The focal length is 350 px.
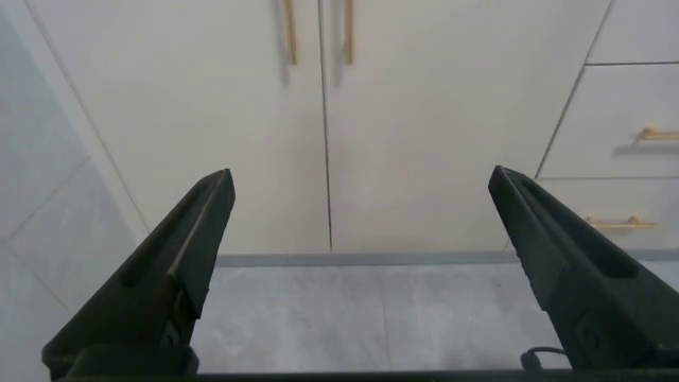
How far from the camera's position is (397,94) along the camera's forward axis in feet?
1.838

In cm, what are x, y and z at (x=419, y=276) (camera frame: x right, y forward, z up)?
(21.2, 88.2, -20.5)

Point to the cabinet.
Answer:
[424,127]

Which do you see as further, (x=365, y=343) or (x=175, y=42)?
(x=365, y=343)

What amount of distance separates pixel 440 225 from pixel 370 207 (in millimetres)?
166

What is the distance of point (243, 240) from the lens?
2.542 ft

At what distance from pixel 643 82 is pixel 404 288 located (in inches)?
23.85

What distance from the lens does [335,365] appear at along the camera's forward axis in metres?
0.721

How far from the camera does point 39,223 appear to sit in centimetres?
53.4

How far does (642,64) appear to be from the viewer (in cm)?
53.3

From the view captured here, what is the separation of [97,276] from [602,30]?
93.7 centimetres

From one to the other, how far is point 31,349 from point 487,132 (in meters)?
0.802

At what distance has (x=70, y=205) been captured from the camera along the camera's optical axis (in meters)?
0.589

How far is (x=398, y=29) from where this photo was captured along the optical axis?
1.626 ft

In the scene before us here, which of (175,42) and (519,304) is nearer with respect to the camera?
(175,42)

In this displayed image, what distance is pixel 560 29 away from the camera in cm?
49.9

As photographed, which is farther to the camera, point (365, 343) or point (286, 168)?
point (365, 343)

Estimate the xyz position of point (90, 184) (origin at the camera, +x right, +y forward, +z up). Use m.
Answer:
(-0.448, 0.633, 0.021)
